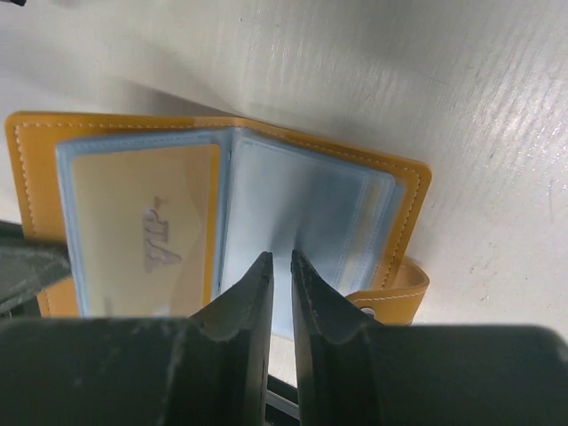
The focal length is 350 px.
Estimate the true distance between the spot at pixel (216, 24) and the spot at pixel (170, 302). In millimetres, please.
Close to 120 millimetres.
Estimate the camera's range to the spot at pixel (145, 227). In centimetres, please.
About 13.3 centimetres.
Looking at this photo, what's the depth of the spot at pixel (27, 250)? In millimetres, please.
Its depth is about 119 millimetres.
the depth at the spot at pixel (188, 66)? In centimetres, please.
14.8 centimetres or so.
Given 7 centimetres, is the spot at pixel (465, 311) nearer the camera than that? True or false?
false
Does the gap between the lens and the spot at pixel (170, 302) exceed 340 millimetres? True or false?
false
